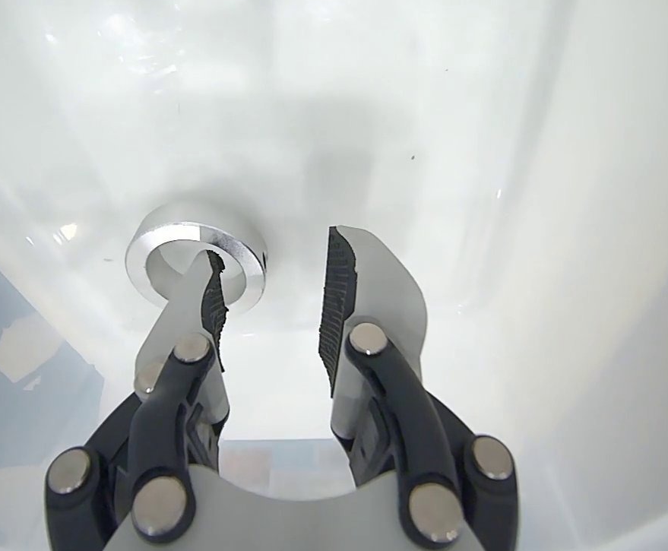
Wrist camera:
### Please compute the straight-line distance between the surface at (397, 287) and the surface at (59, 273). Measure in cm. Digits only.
14.2

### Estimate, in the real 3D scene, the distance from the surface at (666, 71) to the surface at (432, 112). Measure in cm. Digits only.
6.6

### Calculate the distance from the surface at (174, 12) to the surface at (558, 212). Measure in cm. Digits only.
13.8

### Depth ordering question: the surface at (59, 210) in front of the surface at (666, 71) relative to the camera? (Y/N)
N

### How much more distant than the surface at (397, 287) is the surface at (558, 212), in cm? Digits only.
3.0

